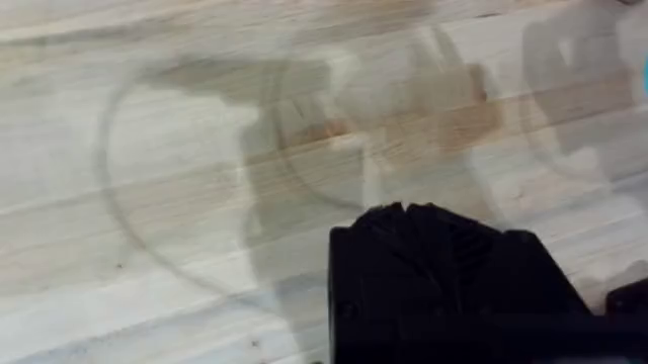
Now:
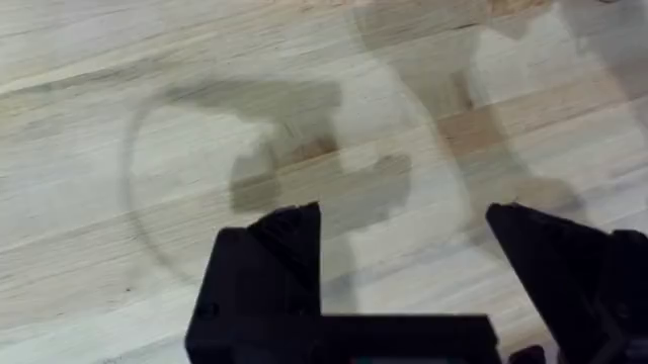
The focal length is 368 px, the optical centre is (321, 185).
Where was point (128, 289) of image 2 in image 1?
[119, 265]
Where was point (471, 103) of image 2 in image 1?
[485, 96]
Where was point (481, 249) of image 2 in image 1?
hidden
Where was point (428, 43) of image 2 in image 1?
[449, 30]
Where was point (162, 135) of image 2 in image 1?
[166, 104]
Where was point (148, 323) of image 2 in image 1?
[139, 301]
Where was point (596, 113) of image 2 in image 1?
[605, 115]
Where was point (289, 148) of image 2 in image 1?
[298, 127]
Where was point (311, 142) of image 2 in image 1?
[322, 122]
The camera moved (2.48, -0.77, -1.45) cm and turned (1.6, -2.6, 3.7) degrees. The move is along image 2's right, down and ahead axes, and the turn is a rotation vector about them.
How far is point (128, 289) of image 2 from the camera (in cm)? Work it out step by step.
In image 1: (119, 265)
Lens distortion: small
Without the rotation = (119, 265) rotated by (-1.6, 2.6, -3.7) degrees = (145, 286)
Parallax in x = 145 - 128 = 17 px
Pixels from centre = 145 - 321 = -176 px
Depth = (focal length · move right - pixels from centre · move ahead) / parallax = (368 · 2.48 - (-176) · (-1.45)) / 17 = (912.64 - 255.2) / 17 = 657.44 / 17 = 38.7 cm
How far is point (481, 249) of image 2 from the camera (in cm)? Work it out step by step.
In image 1: hidden, so can't triangulate
Depth by eye ≈ 44.7 cm
